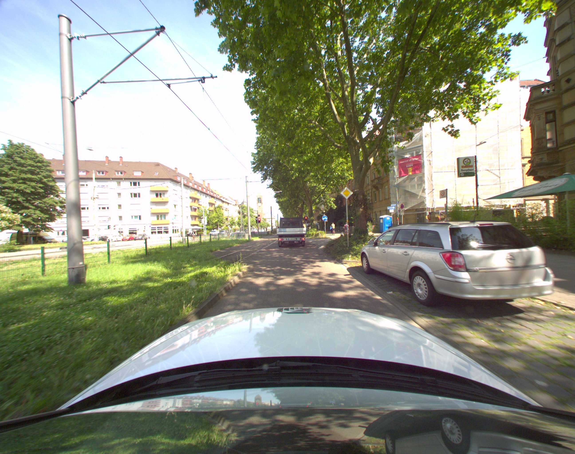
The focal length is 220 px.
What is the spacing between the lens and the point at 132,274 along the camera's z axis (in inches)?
271

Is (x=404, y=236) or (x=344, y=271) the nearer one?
(x=404, y=236)

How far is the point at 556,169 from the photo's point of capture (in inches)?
484

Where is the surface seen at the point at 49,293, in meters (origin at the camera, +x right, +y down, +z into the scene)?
(-5.79, 1.60, 5.14)

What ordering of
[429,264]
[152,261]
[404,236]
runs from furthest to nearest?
[152,261] → [404,236] → [429,264]

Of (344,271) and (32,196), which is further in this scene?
(32,196)

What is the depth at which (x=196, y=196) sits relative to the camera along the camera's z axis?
7033 cm

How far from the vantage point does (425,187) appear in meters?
25.1

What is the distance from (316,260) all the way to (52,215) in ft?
159

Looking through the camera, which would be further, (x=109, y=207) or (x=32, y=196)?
(x=109, y=207)

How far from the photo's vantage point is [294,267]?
797 cm

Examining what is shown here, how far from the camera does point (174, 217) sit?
56.6 meters

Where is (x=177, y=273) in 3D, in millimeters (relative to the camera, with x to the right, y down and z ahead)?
(-3706, 1547, 6987)

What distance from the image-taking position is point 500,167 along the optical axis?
24680 mm

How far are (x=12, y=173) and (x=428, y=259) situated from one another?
53430mm

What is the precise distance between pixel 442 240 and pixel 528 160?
1775cm

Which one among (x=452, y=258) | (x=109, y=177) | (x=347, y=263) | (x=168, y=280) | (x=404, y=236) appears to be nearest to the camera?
(x=452, y=258)

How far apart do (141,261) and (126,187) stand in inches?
2246

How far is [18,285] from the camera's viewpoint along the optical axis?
616 centimetres

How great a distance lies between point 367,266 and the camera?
254 inches

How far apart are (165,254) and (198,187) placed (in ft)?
229

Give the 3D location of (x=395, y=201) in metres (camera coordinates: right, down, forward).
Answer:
(13.00, -2.94, 26.94)

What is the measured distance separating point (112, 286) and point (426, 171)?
28.7 m
